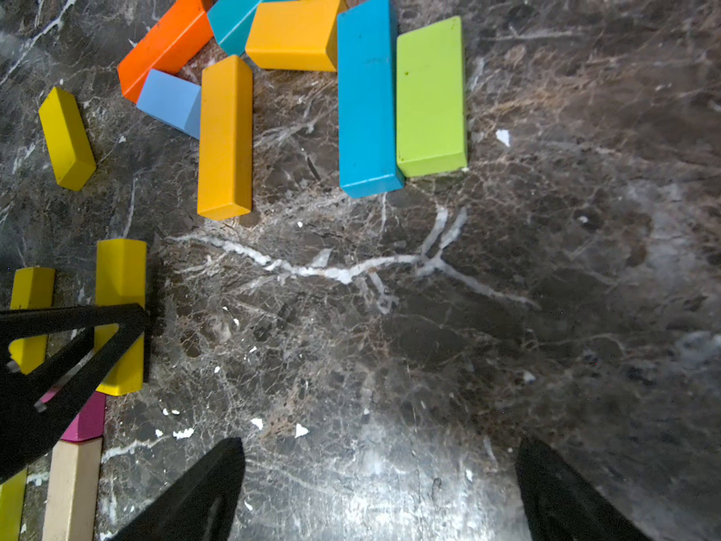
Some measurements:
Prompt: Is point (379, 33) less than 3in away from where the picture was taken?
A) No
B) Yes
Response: A)

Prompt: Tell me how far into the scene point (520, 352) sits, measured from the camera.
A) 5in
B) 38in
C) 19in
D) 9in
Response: A)

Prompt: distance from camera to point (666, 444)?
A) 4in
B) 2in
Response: A)

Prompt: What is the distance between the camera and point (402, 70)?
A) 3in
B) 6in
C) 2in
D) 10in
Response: B)

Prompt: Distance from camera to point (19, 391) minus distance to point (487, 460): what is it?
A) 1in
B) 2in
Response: A)

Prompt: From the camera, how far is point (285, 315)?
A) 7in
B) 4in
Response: A)

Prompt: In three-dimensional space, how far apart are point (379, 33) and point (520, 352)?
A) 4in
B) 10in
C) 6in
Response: C)

